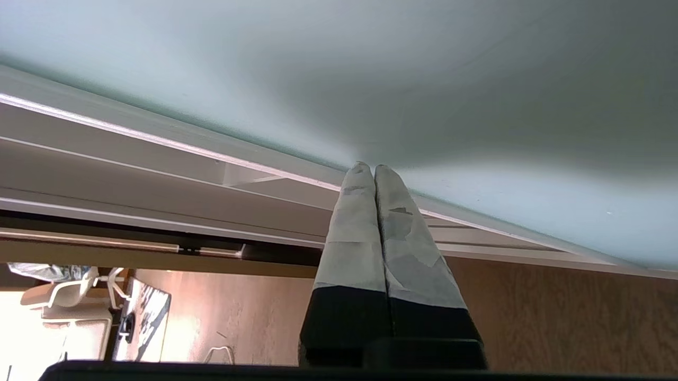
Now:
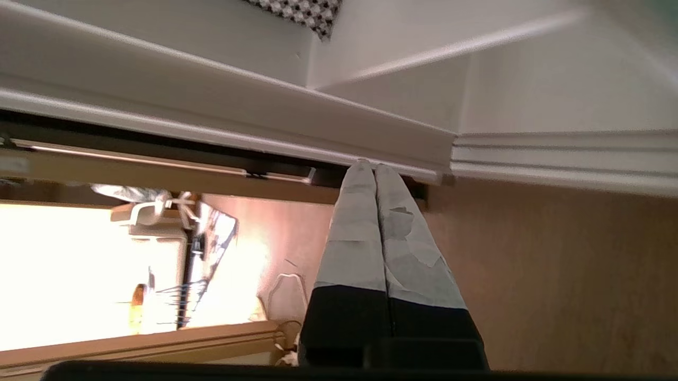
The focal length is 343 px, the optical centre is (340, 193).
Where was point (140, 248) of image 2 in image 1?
[53, 335]
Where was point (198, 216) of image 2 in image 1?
[128, 294]
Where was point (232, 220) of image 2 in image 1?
[165, 295]
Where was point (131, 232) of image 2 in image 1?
[45, 315]
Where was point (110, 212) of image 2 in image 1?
[21, 295]
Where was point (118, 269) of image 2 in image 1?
[23, 361]
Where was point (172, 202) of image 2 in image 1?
[99, 280]
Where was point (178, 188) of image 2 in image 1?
[112, 264]
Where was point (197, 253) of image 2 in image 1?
[123, 335]
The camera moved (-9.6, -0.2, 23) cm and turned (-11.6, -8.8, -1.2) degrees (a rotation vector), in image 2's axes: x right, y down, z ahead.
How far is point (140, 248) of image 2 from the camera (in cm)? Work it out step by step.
Match in image 1: (53, 335)
Lens distortion: small
Corrected for the turn = (53, 335) rotated by (11.6, 8.8, 1.2) degrees = (143, 244)
Shift in y = 244 − 248 = -4 px, too small to triangulate
Depth by eye ≈ 340.9 cm
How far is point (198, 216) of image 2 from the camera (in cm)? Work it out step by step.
Match in image 1: (128, 294)
Lens distortion: small
Corrected for the turn = (128, 294) rotated by (11.6, 8.8, 1.2) degrees = (200, 214)
Shift in x = 200 − 198 = 2 px, too small to triangulate
Depth by eye ≈ 339.8 cm
